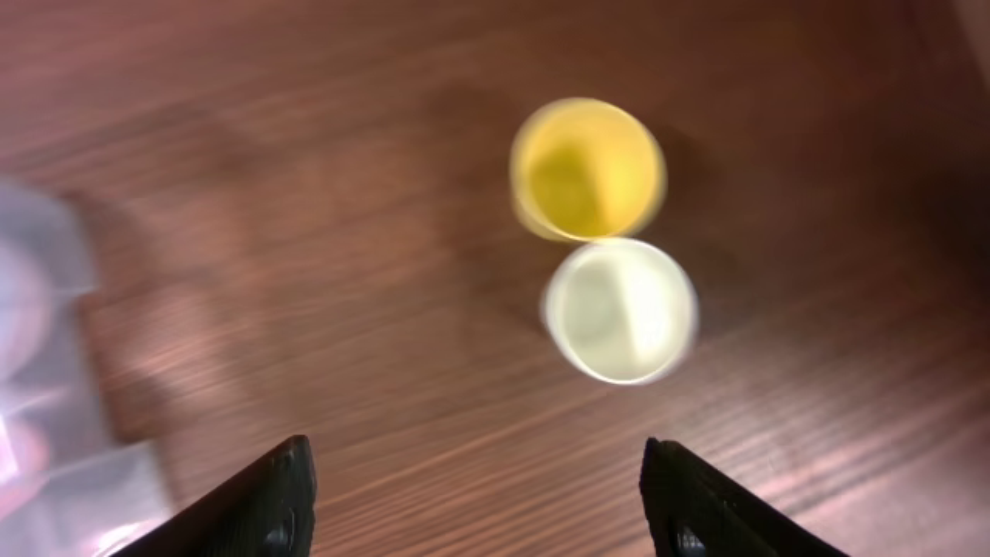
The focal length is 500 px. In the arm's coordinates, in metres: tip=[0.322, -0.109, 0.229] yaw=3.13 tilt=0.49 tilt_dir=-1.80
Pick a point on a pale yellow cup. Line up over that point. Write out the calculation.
Pale yellow cup: at (585, 164)
Spot straight below the gripper: (449, 344)
Offset right in the image ≈ 0.090 m
Offset up in the image ≈ 0.122 m
Image right, in the arm's axes = (cos(yaw), sin(yaw)) = (cos(3.13), sin(3.13)) = (-1.000, 0.012)
Image up, in the arm's axes = (-sin(yaw), cos(yaw)) = (-0.012, -1.000)
Move = offset right * image right + offset up * image up = 0.090 * (-1.000, 0.012) + 0.122 * (-0.012, -1.000) = (-0.091, -0.121) m
Goal = tip + move = (0.322, -0.109) + (-0.091, -0.121) = (0.231, -0.230) m
Distance to move = sqrt((-0.091)^2 + (-0.121)^2) = 0.151 m
Lined up to begin with (within 0.02 m)? 0.151 >= 0.02, so no
